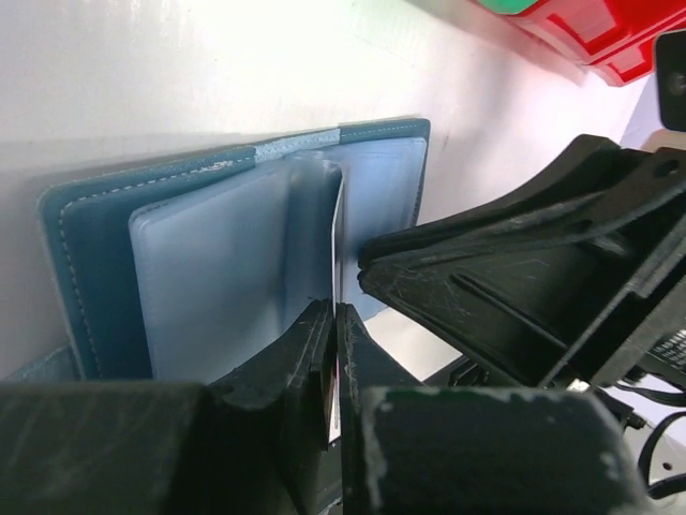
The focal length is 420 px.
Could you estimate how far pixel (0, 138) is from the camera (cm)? About 8 centimeters.
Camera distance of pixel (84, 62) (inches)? About 3 inches.
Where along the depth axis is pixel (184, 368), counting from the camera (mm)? About 125 millimeters.
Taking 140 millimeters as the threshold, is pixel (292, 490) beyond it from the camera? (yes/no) No.
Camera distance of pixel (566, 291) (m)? About 0.16 meters.
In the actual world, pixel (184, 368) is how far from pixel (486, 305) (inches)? About 4 inches.
